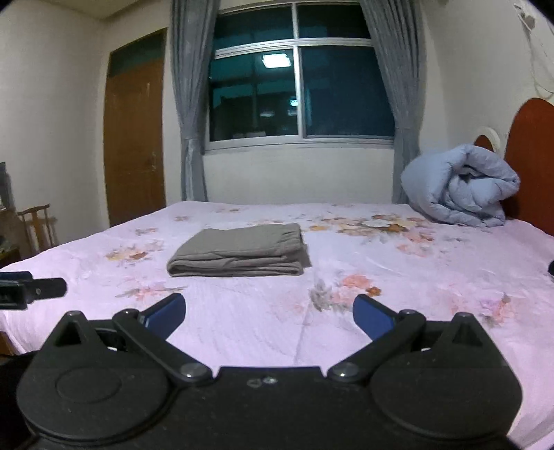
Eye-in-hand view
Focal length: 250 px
<question>Can you tell how far the surface at [198, 260] is from the camera? Tell me briefly.</question>
<answer>In this image, the depth of the surface at [198, 260] is roughly 53.1 cm.</answer>
<question>Distance from the surface at [477, 192] to the surface at [180, 109]? Tell me briefly.</question>
<answer>Measured in 3D, the distance from the surface at [180, 109] to the surface at [477, 192] is 208.7 cm.</answer>
<question>How far does the surface at [89, 86] lie from the point of view of this shot? Tell me briefly.</question>
<answer>Looking through the camera, the surface at [89, 86] is about 194.0 cm away.</answer>
<question>Would you say the surface at [180, 109] sits under 75 cm away from the camera?</question>
<answer>no</answer>
